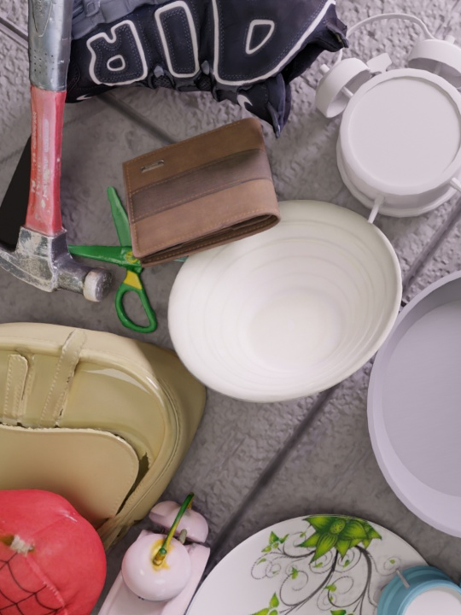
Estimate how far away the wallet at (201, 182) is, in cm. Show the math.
Opposite edges: (127, 215), (270, 169)
Actual size ≈ 11.8 cm
Size in the image = √((270 - 127)² + (215 - 169)²) = 150 px
Focal length ≈ 780 px
Distance = focal length × actual size / size in the image = 780 × 11.8 / 150 = 61.4 cm
